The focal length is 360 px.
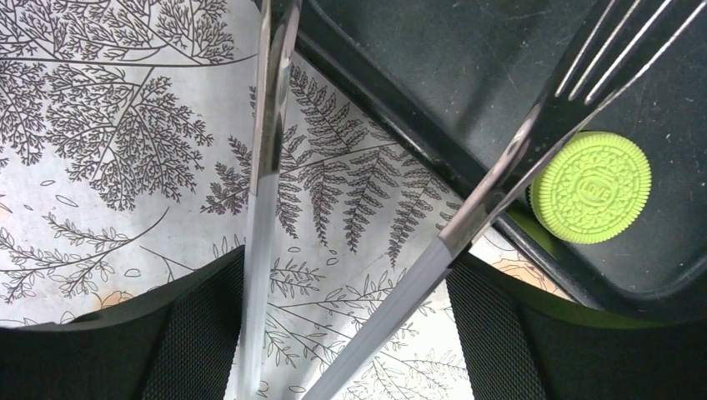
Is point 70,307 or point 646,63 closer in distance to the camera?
point 646,63

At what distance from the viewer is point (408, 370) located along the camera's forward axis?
16.8cm

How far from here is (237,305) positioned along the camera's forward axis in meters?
0.13

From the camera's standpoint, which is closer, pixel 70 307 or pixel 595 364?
pixel 595 364

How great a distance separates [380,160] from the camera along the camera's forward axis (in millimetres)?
143

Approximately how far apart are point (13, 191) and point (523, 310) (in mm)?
190

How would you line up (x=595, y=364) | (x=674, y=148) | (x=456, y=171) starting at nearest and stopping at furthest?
(x=595, y=364), (x=456, y=171), (x=674, y=148)

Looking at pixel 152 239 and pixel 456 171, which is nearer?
pixel 456 171

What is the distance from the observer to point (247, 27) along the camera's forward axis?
13.0 centimetres

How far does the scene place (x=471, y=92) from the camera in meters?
0.14

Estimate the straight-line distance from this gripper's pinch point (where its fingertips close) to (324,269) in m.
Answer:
0.01

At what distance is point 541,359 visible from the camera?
0.07 metres

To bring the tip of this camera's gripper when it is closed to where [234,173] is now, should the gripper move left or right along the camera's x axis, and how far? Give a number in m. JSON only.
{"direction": "left", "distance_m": 0.046}

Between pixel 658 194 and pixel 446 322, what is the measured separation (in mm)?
103

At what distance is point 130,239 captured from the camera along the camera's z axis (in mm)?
150

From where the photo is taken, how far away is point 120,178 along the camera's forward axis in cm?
14.3

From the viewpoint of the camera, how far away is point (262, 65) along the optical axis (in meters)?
0.13

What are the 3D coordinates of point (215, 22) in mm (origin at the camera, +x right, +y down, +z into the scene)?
(-51, -66, 129)

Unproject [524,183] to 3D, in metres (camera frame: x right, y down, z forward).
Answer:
(0.051, -0.006, 0.106)

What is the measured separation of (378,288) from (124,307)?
0.10 metres

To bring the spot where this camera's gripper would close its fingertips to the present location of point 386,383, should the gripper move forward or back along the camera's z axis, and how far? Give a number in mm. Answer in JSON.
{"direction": "forward", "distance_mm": 20}

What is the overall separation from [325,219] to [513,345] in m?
0.09

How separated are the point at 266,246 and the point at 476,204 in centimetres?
8.3

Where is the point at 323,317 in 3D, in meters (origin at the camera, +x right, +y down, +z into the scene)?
(-0.014, 0.051, 0.160)

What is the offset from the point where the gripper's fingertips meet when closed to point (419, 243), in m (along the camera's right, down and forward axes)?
(0.030, -0.002, 0.003)

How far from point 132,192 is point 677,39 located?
8.58 inches

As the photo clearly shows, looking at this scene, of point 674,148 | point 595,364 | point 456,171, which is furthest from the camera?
point 674,148
